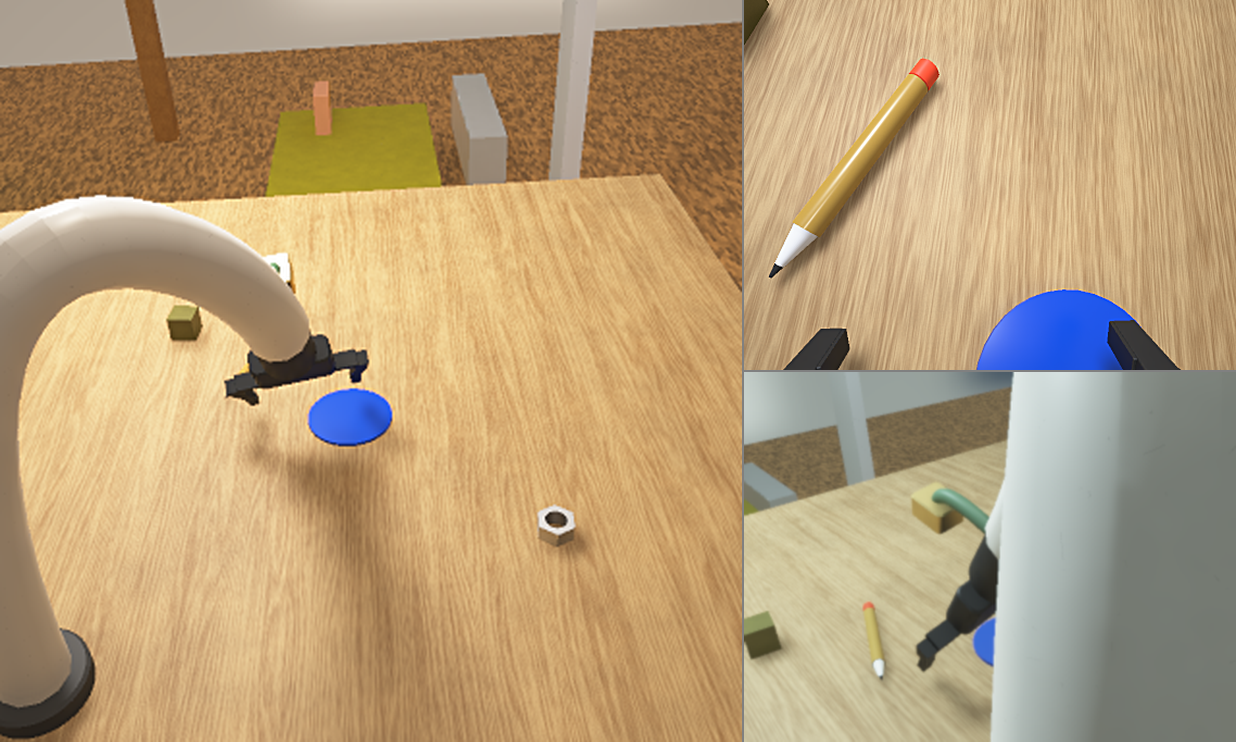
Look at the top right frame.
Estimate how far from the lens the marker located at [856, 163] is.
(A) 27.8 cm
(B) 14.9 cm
B
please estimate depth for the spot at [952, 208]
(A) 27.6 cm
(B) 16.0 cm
B
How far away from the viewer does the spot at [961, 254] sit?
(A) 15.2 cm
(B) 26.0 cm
A
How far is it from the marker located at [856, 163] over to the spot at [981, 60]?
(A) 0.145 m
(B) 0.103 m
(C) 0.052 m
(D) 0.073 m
B
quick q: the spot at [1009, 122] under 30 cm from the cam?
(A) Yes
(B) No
A
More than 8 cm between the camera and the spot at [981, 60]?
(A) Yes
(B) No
A
